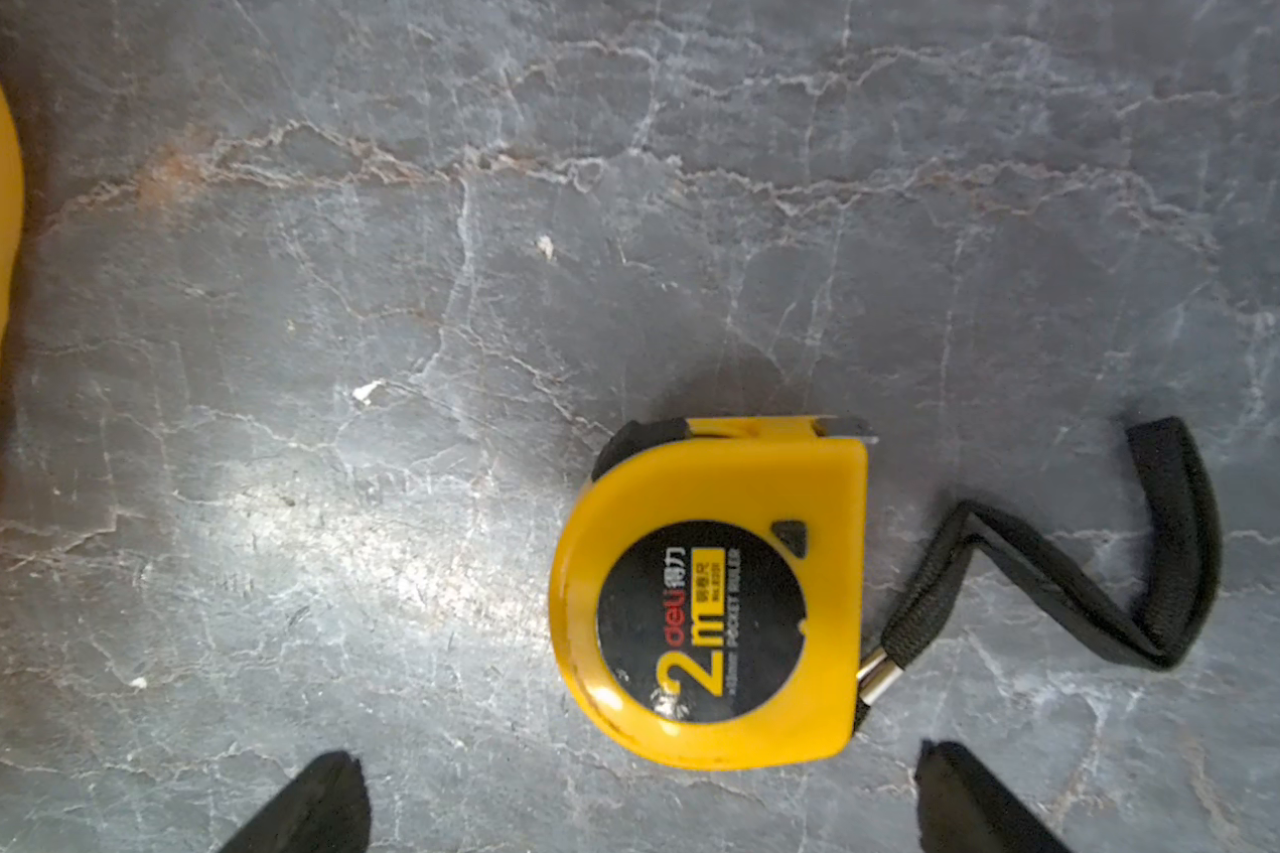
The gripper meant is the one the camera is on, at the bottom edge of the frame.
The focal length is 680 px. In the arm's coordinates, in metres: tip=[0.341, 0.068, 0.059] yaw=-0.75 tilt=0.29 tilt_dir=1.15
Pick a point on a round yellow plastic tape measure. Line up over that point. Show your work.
Round yellow plastic tape measure: pixel (705, 587)
Where the gripper would land: (653, 702)
Offset right in the picture ≈ 0.008 m
Offset up in the picture ≈ 0.020 m
Picture right, in the arm's axes = (cos(yaw), sin(yaw)) = (cos(-0.75), sin(-0.75)) = (0.732, -0.682)
Picture up, in the arm's axes = (-sin(yaw), cos(yaw)) = (0.682, 0.732)
Move = offset right × picture right + offset up × picture up = 0.008 × (0.732, -0.682) + 0.020 × (0.682, 0.732) = (0.019, 0.009) m
Goal = tip + move = (0.341, 0.068) + (0.019, 0.009) = (0.360, 0.077) m
Length of the move = √(0.019² + 0.009²) = 0.021 m
Lined up before moving (within 0.02 m)? 0.021 ≥ 0.02, so no
